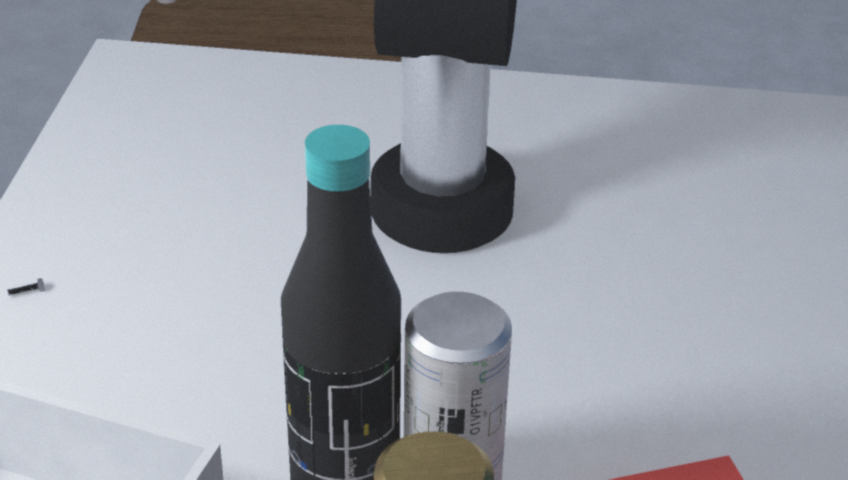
Which sits further from the lens, the bottle @ (340, 321) or the bolt @ (28, 287)?
=> the bolt
How far off is the spot at pixel (58, 36) from whoever took this picture? Give it in inches. A rough figure will do.
=> 110 inches
Along the viewing direction, how far away is the spot at pixel (383, 87)? Give it in inches. A rough figure will do.
=> 46 inches
For the spot at pixel (332, 295) and the spot at pixel (88, 47), which is farther from the camera?
=> the spot at pixel (88, 47)
The bottle @ (340, 321) from the bolt @ (28, 287), distance? Give it in inches. A rough figure will do.
=> 13 inches
Say the depth of the spot at pixel (351, 322). Give it in inches. A rough figure will do.
=> 28 inches
